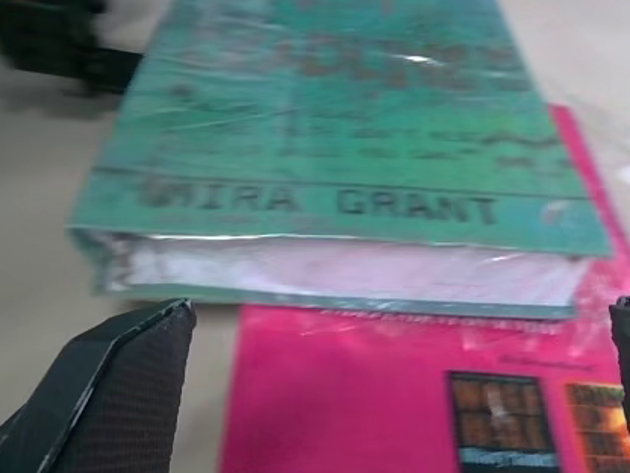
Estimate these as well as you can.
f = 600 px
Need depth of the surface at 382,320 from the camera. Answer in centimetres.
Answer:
19.1 centimetres.
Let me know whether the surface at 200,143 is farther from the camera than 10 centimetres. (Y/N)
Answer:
Y.
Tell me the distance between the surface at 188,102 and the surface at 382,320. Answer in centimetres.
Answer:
10.4 centimetres.
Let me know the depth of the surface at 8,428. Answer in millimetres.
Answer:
64 millimetres.
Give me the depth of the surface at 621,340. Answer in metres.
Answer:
0.093 metres.
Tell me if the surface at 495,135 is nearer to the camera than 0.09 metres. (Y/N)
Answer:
N.
